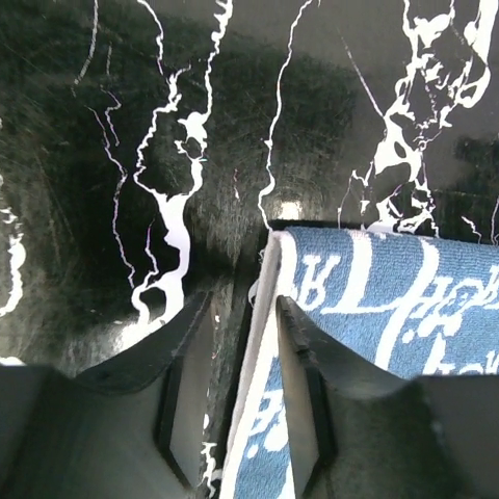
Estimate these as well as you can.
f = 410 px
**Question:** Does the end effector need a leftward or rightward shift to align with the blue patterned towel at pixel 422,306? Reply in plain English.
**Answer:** I'm going with right.

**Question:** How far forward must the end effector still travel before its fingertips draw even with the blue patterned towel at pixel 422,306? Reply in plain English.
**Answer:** About 2.5 cm along the axis.

